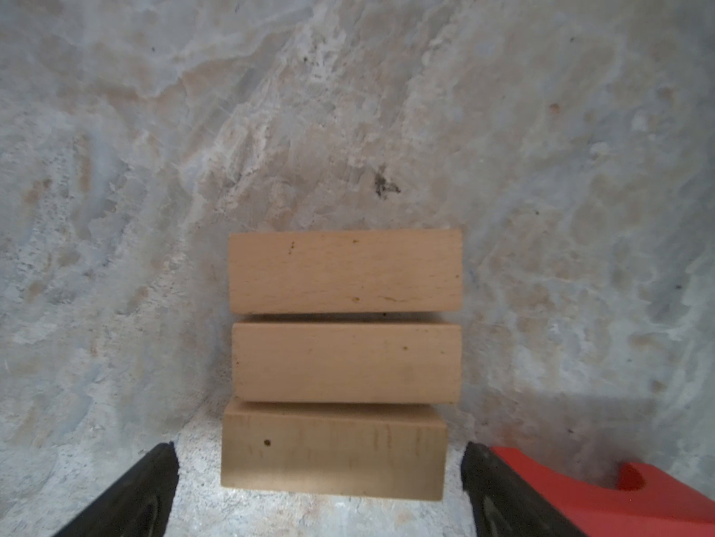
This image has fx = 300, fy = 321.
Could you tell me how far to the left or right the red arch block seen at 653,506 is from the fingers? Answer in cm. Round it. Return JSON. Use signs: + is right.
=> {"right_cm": 10}
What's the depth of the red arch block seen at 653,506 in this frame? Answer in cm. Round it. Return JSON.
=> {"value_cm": 9}
